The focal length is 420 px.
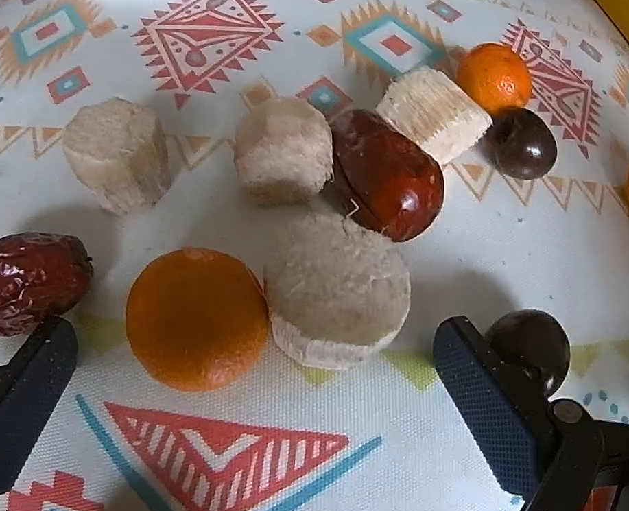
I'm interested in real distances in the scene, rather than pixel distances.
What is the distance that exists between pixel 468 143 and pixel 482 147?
2.8 centimetres

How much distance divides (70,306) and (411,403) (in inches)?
3.91

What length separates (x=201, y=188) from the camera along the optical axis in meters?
0.135

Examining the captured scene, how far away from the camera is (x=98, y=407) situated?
101mm

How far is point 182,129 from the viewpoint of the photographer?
145mm

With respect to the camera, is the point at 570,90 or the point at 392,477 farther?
the point at 570,90

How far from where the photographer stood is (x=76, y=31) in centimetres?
16.7

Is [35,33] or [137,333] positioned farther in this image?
[35,33]

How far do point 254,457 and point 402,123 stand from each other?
10.7 centimetres

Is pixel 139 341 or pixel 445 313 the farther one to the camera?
pixel 445 313

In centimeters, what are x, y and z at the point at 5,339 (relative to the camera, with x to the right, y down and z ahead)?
(-9.3, 3.0, 10.3)

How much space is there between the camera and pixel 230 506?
3.74 inches

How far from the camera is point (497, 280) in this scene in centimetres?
13.3

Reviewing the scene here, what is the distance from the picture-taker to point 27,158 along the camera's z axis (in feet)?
0.432

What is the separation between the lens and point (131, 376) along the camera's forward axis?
0.106 meters

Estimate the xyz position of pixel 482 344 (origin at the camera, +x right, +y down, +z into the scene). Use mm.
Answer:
(42, 23, 97)
